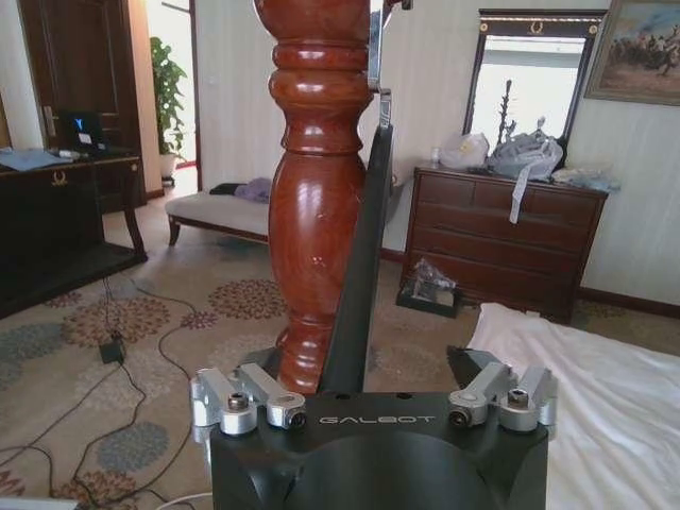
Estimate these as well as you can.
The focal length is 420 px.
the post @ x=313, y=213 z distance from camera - 29 cm.
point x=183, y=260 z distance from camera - 321 cm.
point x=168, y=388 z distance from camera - 187 cm.
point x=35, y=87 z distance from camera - 334 cm.
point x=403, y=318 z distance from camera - 268 cm.
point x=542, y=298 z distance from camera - 280 cm.
